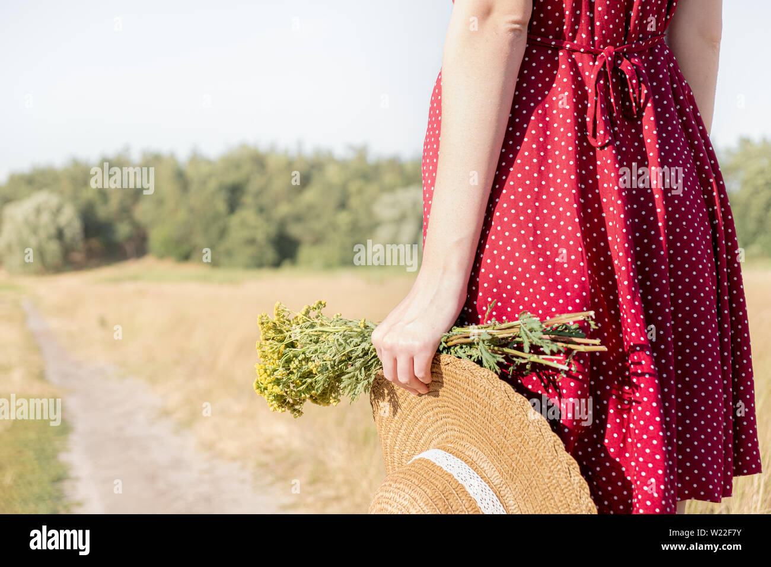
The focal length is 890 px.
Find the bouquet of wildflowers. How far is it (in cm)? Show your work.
Location: (356, 362)
Endpoints: (257, 362), (596, 341)
Size in the image = sqrt((596 - 257)**2 + (362 - 341)**2) = 340 px
Actual size ~ 40.6 cm
Distance = focal length * actual size / size in the image = 890 * 40.6 / 340 = 106.3 cm
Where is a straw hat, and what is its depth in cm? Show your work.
Location: (471, 449)
Endpoints: (372, 414), (588, 488)
Size in the image = sqrt((588 - 372)**2 + (488 - 414)**2) = 228 px
Actual size ~ 23.9 cm
Distance = focal length * actual size / size in the image = 890 * 23.9 / 228 = 93.3 cm
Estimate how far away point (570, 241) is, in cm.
94.1
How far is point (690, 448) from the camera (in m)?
0.998
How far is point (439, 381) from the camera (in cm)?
98.2
